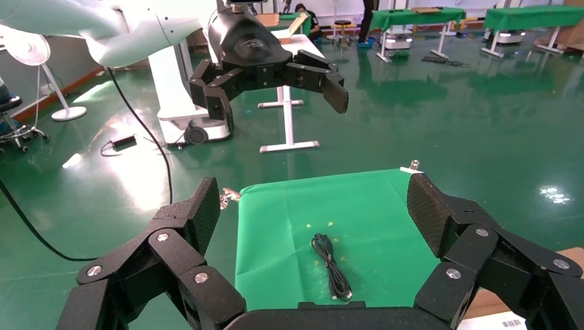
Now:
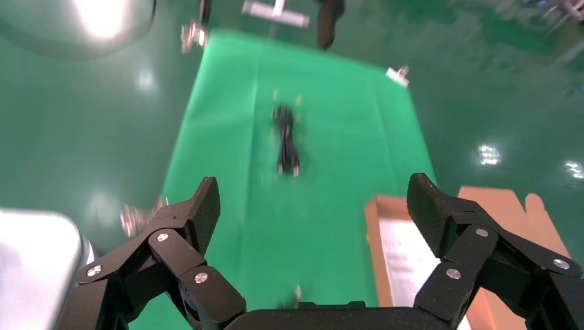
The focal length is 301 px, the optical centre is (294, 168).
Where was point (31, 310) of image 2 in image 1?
out of view
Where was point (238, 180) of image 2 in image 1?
hidden
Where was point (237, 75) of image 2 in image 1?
[272, 215]
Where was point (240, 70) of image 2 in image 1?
[272, 209]
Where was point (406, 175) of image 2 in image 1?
hidden
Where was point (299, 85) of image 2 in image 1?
[328, 205]
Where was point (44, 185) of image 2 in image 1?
out of view
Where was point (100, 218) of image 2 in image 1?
out of view
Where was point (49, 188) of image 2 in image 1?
out of view
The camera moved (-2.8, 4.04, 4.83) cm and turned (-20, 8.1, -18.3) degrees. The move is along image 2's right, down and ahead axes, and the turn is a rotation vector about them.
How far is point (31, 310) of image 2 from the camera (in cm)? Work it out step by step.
Same point in image 1: out of view, so can't triangulate
Depth by eye ≈ 40.7 cm
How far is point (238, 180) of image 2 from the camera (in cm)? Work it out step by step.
Same point in image 1: hidden, so can't triangulate
Depth by eye ≈ 62.5 cm
